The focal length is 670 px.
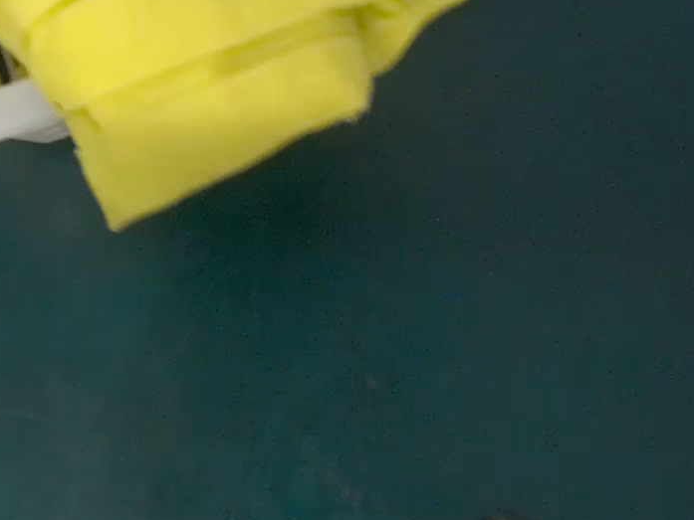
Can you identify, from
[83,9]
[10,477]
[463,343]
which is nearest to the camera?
[83,9]

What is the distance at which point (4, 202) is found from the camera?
25.5cm

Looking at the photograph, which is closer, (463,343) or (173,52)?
(173,52)

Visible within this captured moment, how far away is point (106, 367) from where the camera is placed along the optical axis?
25.1 centimetres

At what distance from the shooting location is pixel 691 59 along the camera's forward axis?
1.060ft

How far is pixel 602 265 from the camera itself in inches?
11.68

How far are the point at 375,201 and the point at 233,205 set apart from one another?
0.056m

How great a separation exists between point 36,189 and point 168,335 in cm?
8.1

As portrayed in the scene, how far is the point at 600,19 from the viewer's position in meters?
0.321

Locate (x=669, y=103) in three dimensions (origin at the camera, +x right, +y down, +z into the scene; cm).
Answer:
(11.9, -6.0, 31.7)

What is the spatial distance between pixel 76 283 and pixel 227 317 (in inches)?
2.44

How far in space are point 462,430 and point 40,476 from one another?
0.155 meters

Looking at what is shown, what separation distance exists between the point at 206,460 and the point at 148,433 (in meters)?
0.023

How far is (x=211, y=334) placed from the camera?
0.860 ft

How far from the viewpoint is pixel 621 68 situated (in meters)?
0.317

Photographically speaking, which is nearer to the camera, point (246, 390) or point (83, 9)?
point (83, 9)

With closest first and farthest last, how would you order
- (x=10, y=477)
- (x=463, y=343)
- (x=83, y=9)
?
1. (x=83, y=9)
2. (x=10, y=477)
3. (x=463, y=343)

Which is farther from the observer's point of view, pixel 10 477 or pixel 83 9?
pixel 10 477

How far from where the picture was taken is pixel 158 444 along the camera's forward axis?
250 millimetres

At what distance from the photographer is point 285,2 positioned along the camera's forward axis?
149 mm

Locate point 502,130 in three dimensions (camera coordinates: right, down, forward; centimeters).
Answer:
(5.7, -5.0, 30.2)

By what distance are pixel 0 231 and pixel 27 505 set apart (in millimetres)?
101

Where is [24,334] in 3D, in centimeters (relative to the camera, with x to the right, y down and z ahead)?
(-12.6, 3.0, 24.6)
